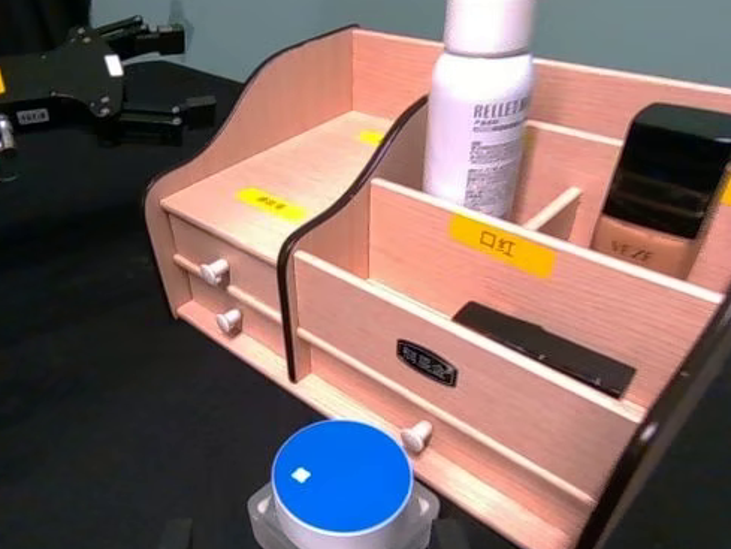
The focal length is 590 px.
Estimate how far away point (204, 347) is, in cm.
36.8
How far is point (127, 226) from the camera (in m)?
0.492
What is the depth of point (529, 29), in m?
0.231
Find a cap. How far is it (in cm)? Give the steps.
Position in the image: (489, 21)
Endpoints: (446, 23), (532, 23)
Size in the image = 532 - 446 = 86 px
Real size ≈ 3.3 cm
Depth = focal length · real size / size in the image = 590 · 3.3 / 86 = 22.6 cm
